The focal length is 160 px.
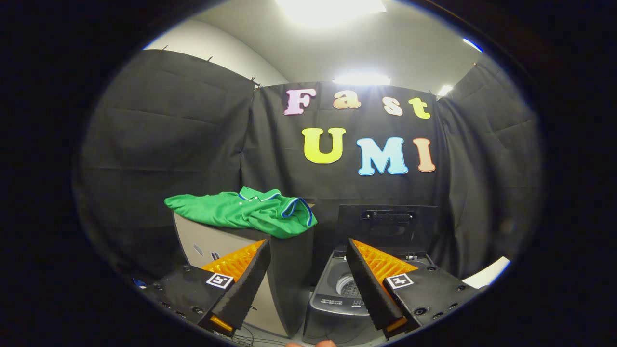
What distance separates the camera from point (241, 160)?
1078 mm

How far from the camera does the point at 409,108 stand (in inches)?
39.62

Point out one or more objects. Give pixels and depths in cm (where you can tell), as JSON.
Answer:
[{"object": "tall box", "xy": [226, 241], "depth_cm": 24.9}, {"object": "green polo shirt", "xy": [250, 210], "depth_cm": 25.7}, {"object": "small dark top-loading washing machine", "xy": [337, 300]}]

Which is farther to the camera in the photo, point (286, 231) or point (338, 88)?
point (338, 88)

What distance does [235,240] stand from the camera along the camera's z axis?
0.240 m

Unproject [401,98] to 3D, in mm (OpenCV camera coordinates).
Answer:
(777, -816, 1030)

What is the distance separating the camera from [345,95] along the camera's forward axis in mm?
1118

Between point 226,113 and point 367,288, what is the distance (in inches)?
51.45

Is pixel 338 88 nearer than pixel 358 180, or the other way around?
pixel 358 180

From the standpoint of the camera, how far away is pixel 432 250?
82.2cm

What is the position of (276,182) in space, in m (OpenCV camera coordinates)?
(-0.247, 0.020, 1.080)

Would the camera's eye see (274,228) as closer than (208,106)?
Yes

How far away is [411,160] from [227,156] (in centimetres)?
129.5

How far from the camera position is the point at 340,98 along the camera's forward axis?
112.2 cm

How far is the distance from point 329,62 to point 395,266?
8.808 ft

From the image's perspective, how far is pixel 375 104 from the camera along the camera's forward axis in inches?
41.50

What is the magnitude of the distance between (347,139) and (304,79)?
2.052 meters

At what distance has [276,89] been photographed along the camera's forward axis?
119.2cm
